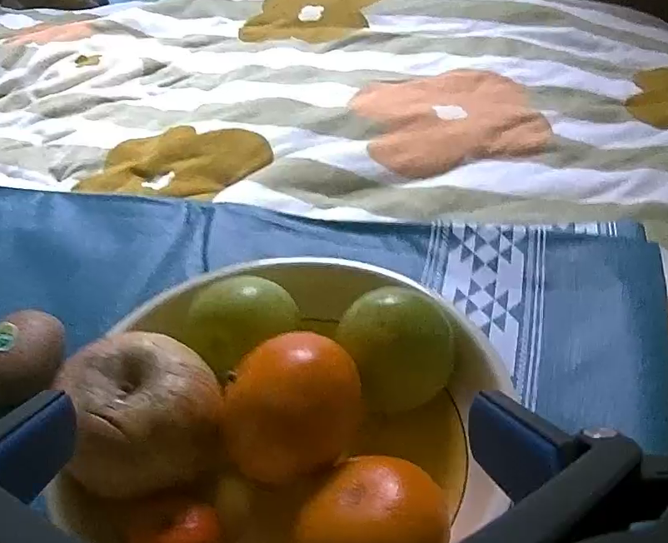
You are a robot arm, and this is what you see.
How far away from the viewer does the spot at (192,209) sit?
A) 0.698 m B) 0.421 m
B

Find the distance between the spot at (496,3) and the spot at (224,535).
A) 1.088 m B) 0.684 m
A

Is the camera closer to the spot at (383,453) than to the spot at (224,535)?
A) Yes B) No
B

